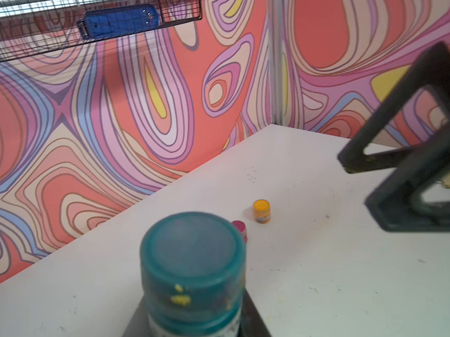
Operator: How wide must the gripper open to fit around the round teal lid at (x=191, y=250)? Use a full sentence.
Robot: The breadth of the round teal lid at (x=191, y=250) is about 2.9 cm.
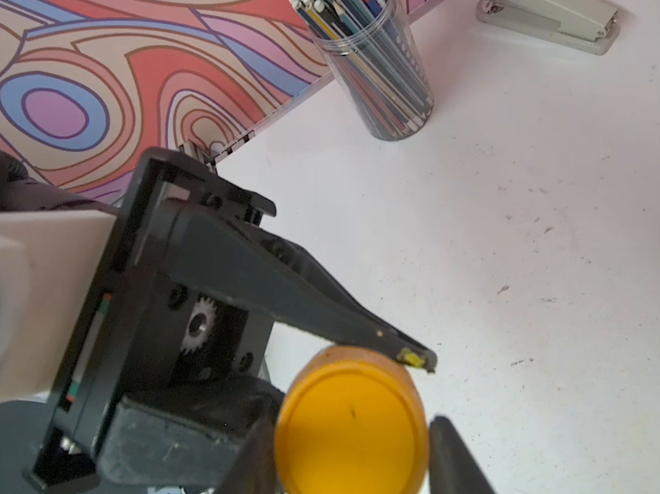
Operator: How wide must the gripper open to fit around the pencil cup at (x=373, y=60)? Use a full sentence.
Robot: The breadth of the pencil cup at (x=373, y=60) is about 7.8 cm.
